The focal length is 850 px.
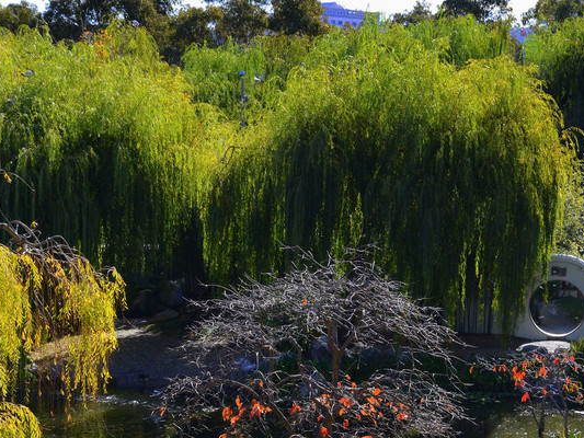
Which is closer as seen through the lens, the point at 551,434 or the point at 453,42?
the point at 551,434

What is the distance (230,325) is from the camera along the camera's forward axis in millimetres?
8076

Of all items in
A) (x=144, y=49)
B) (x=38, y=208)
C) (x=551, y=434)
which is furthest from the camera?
(x=144, y=49)

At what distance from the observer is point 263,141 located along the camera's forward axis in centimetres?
1411

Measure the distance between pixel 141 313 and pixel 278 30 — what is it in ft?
60.5

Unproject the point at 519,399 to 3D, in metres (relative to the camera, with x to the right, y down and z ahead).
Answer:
(3.53, 2.79, 13.20)

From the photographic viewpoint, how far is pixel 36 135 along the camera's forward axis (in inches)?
552

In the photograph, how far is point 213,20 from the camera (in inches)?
1323

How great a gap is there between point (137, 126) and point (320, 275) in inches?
200

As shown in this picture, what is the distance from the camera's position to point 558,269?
596 inches

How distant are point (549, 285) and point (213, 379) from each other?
9267mm

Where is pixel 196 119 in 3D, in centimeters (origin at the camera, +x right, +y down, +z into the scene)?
(-181, -188, 1619)

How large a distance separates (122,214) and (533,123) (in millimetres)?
7136

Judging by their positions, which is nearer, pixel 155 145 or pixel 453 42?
pixel 155 145

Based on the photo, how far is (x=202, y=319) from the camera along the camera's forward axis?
16.7 meters

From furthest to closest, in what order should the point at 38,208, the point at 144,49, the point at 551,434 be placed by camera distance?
the point at 144,49
the point at 38,208
the point at 551,434

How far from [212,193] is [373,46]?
12.2ft

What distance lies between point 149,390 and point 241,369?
172cm

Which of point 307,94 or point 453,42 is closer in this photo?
point 307,94

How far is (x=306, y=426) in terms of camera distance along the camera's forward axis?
10.9m

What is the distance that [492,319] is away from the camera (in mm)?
15793

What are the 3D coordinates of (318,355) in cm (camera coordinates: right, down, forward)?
(43, 224, 1404)

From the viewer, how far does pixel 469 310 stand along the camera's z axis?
1576 centimetres
